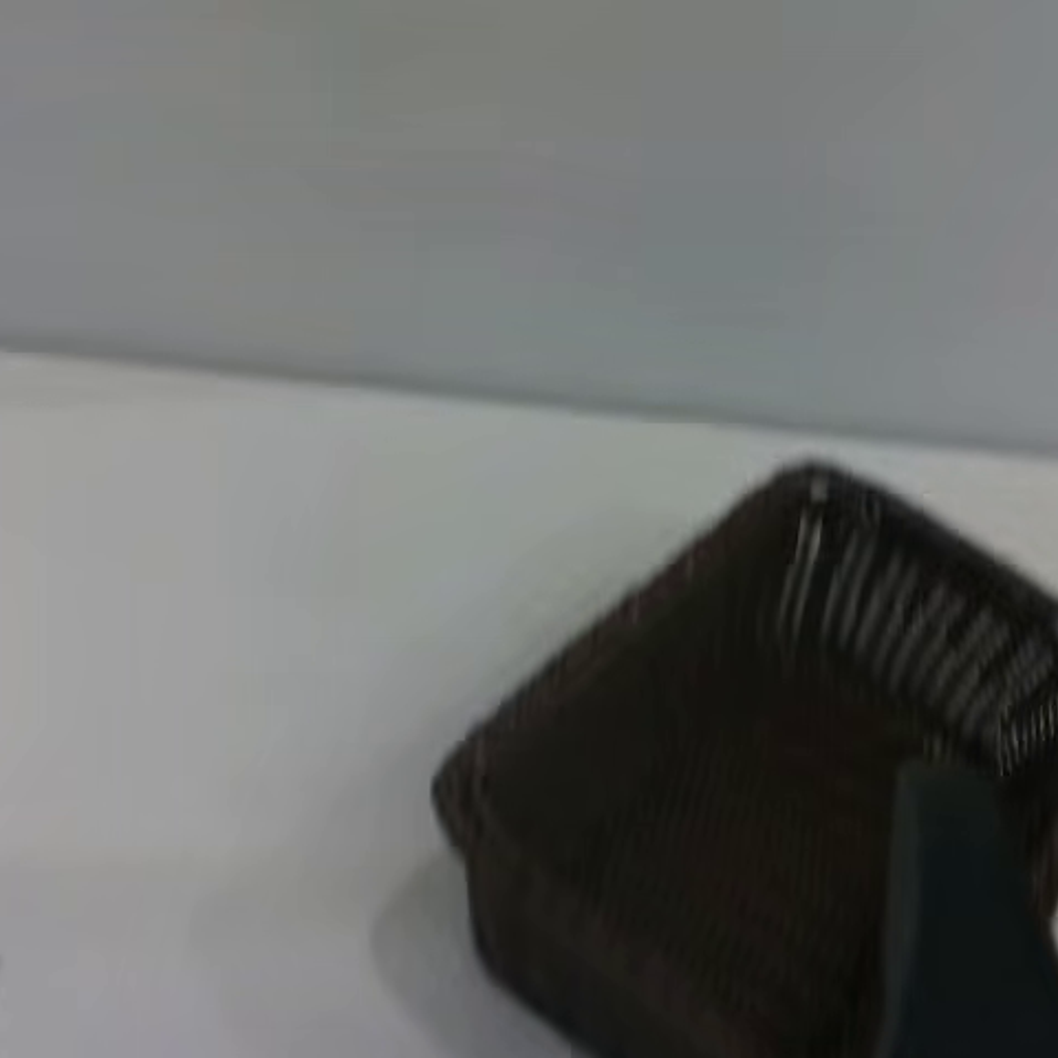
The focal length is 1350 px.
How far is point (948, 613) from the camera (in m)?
0.623
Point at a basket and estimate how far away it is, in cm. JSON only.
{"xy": [664, 772], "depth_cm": 59.8}
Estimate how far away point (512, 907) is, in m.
0.444
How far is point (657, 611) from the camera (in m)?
0.551
